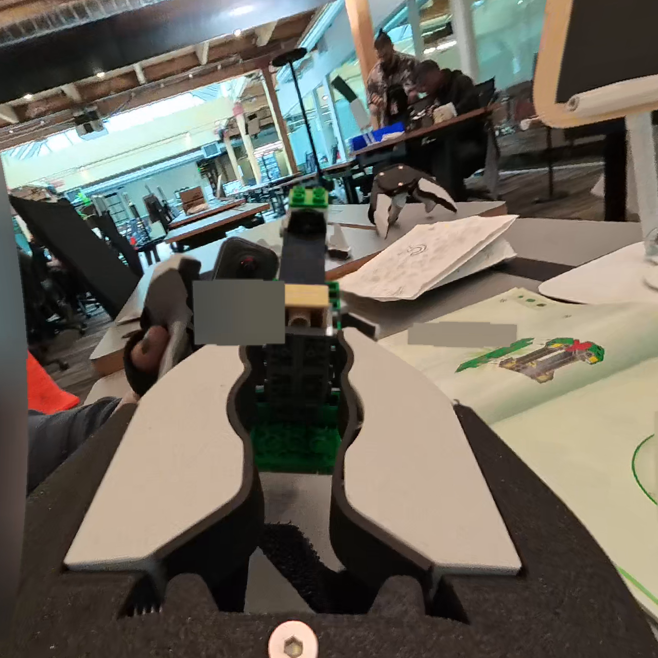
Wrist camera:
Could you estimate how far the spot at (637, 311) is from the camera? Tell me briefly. 32.5 cm, roughly.
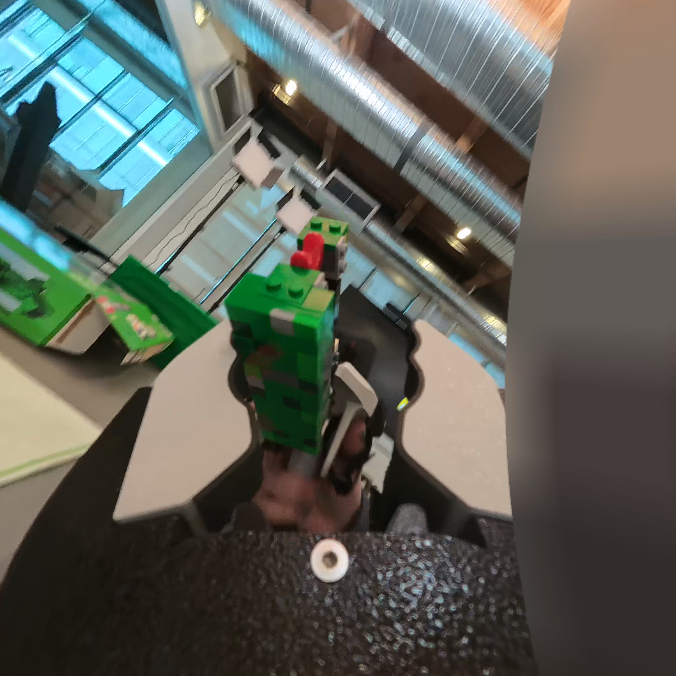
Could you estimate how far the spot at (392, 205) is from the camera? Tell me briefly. 412.6 cm, roughly.
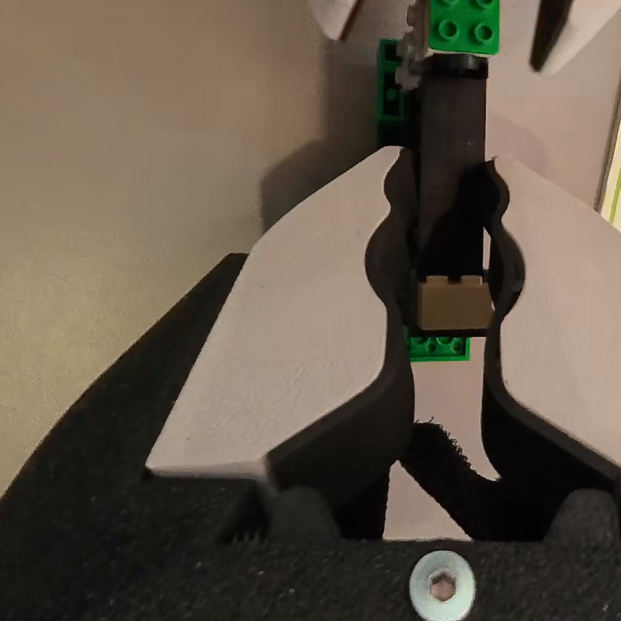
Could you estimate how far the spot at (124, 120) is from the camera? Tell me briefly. 17.1 cm, roughly.
